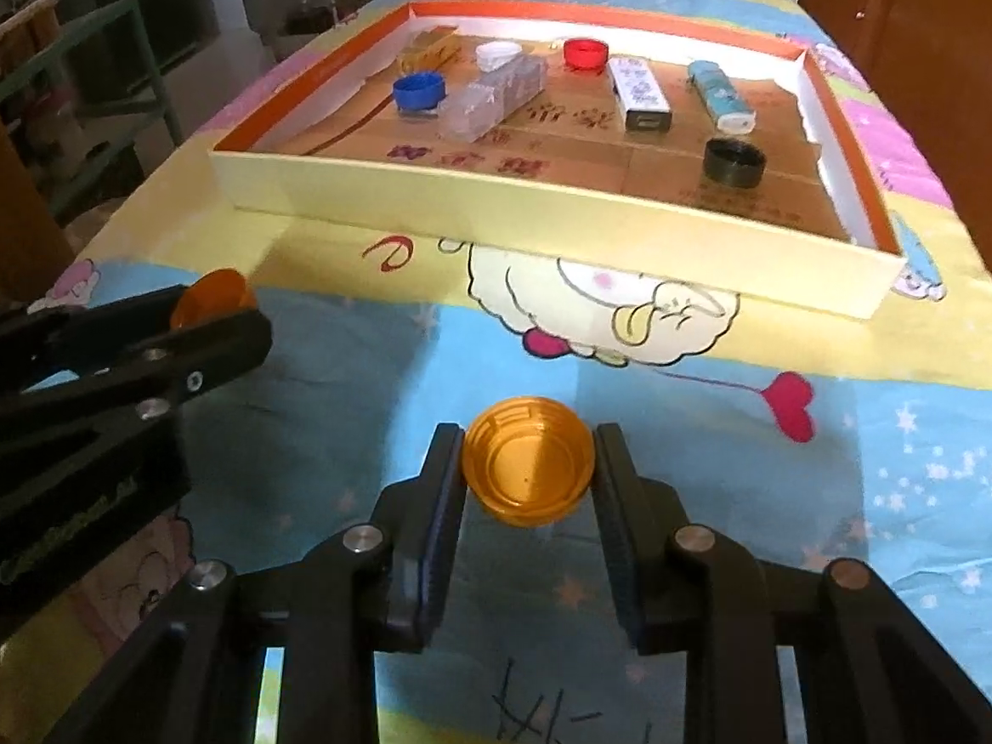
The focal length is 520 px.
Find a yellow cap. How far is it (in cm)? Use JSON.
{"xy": [529, 449], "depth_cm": 11.2}
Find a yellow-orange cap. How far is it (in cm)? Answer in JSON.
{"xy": [222, 292], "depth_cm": 14.6}
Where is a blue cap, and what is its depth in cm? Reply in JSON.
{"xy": [420, 88], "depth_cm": 27.6}
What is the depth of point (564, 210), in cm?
18.1
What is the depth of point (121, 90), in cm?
178.1
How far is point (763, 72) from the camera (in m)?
0.32
